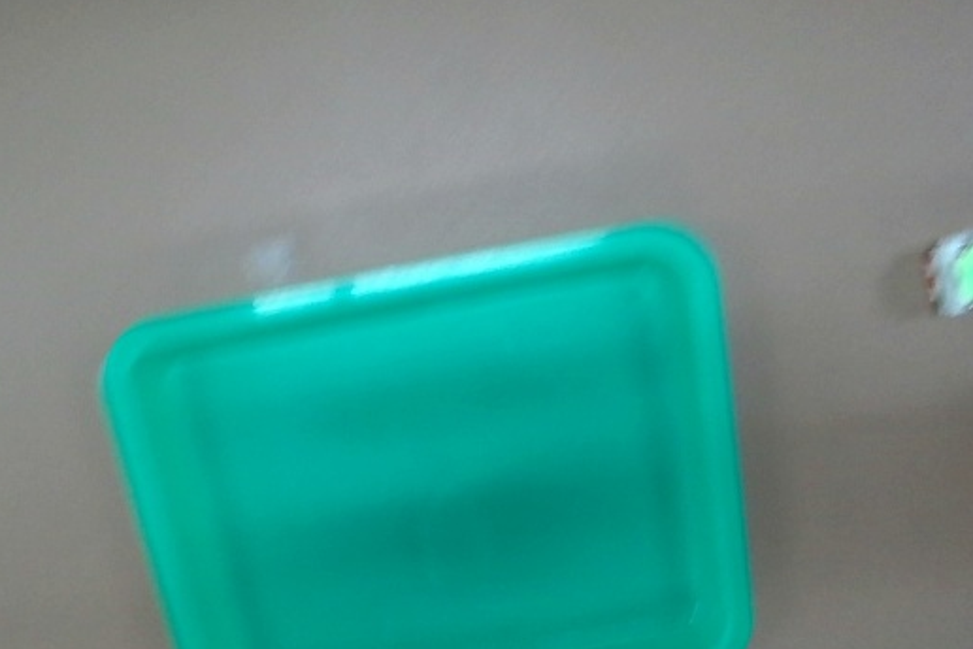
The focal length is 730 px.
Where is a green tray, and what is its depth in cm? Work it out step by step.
Pixel: (151, 542)
Endpoints: (144, 544), (738, 442)
Size in pixels = √((738 − 144)² + (544 − 442)²) = 603 px
True size ≈ 33.0 cm
Depth = focal length × true size ÷ size in pixels = 730 × 33.0 ÷ 603 = 40.0 cm
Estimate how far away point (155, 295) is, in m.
0.41
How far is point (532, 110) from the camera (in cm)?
38.4
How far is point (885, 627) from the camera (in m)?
0.46
